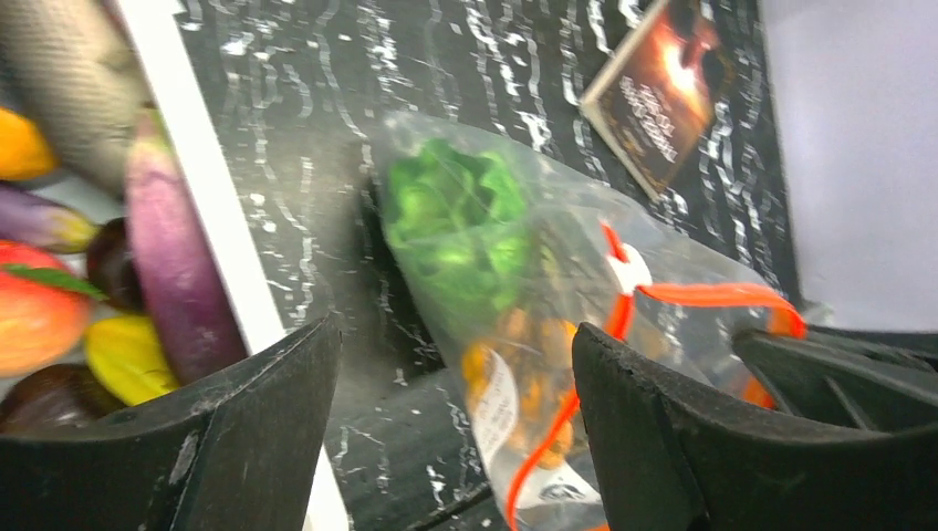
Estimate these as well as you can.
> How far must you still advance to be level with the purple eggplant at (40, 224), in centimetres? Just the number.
11.1
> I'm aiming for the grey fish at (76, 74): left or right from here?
left
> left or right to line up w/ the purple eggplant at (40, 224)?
left
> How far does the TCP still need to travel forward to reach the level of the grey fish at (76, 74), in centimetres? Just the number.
14.3
